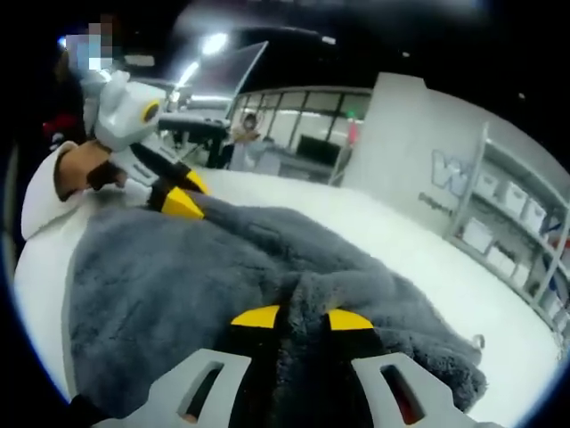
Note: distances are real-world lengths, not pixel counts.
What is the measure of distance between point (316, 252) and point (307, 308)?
0.183 feet

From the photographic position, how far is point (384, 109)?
2.129m

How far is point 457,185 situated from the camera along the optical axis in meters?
1.735

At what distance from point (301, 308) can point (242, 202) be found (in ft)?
0.830

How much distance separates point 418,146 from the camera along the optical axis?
79.40 inches

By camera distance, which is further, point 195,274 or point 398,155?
point 398,155

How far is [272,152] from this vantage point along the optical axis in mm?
2187

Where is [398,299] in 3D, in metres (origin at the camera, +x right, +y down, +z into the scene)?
(0.074, 0.056, 0.116)

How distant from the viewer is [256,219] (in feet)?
0.569

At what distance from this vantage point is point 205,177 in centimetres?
38.9

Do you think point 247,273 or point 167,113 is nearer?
point 247,273

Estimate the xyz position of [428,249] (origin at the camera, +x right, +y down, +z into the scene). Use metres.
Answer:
(0.381, 0.078, 0.449)

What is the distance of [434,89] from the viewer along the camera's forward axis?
1.659 metres

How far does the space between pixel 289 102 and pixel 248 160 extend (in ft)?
9.747

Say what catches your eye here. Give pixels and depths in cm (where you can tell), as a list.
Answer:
- towel (160,285): 9.6 cm
- windows (287,127)
- white table (419,250): 40.2 cm

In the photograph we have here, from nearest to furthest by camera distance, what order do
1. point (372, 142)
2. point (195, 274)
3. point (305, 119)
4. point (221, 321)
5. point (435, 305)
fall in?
point (221, 321), point (195, 274), point (435, 305), point (372, 142), point (305, 119)

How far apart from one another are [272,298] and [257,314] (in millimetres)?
20

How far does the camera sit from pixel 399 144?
84.58 inches
